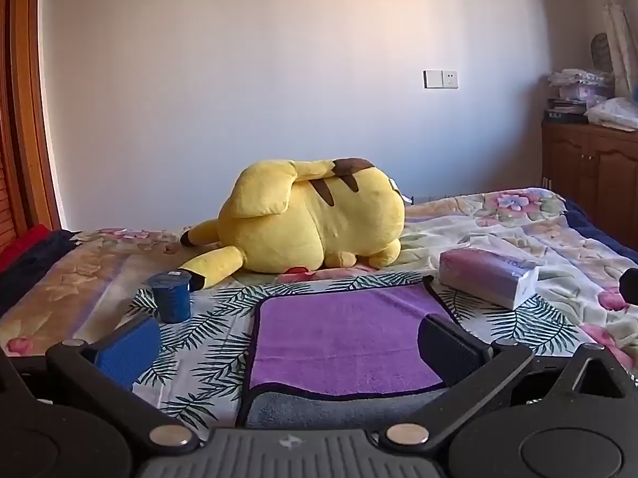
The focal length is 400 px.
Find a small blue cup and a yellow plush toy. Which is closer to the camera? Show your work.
Small blue cup: pixel (172, 293), depth ≈ 56.2 cm
Yellow plush toy: pixel (315, 218), depth ≈ 78.1 cm
Compare the depths: 56.2 < 78.1
Closer: small blue cup
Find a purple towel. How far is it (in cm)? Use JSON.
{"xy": [337, 339], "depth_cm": 50.4}
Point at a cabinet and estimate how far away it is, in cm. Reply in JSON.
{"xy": [633, 175], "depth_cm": 109.8}
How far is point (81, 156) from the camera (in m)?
1.73
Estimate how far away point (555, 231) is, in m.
0.85
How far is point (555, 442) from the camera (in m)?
0.05
